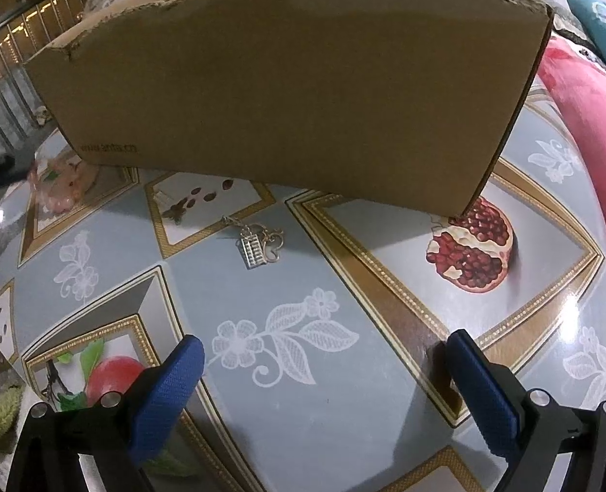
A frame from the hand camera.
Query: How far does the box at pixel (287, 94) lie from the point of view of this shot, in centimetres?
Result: 11.0 cm.
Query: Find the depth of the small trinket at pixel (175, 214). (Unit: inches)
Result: 6.4 in.
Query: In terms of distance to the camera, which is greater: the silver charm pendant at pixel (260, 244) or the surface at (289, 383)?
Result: The silver charm pendant at pixel (260, 244).
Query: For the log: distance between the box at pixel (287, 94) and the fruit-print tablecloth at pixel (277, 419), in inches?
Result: 5.1 in.
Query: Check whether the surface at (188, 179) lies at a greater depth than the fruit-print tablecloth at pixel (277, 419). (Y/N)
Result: Y.
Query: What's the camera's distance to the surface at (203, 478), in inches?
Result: 3.5 in.
